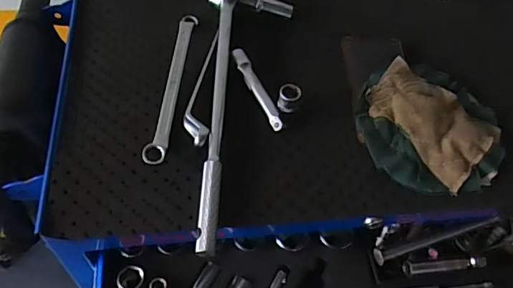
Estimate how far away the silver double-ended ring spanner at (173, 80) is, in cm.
54.7
